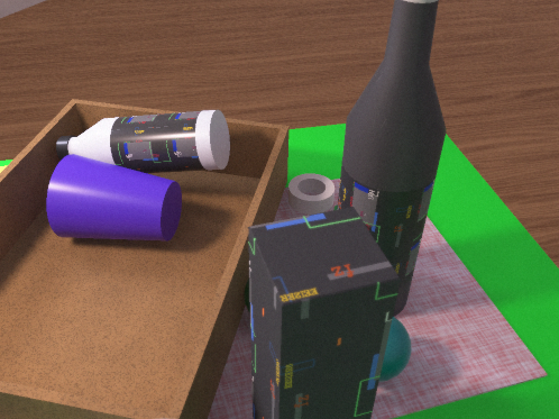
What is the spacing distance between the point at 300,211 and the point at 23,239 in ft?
0.97

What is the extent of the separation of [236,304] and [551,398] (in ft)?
0.90

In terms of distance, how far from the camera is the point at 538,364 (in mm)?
509

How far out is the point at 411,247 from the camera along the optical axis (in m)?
0.50

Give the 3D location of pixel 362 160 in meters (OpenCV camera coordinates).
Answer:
(0.062, -0.037, 0.445)

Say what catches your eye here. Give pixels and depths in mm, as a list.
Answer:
- box [317, 340]: 321 mm
- cup [111, 201]: 564 mm
- bottle [399, 128]: 423 mm

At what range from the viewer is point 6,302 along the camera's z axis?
551 millimetres

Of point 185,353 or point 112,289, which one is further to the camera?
point 112,289

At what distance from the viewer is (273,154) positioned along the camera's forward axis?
622 millimetres

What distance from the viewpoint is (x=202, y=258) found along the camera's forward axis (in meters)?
0.60

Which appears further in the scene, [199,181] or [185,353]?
[199,181]

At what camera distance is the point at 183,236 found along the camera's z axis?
62.7 centimetres

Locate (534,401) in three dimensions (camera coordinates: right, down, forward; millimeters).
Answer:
(211, 158, 483)

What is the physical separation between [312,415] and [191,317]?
0.20 metres

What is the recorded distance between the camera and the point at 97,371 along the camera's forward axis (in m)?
0.49

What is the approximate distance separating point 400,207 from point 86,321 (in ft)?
0.97

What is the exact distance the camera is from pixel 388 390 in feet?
1.60
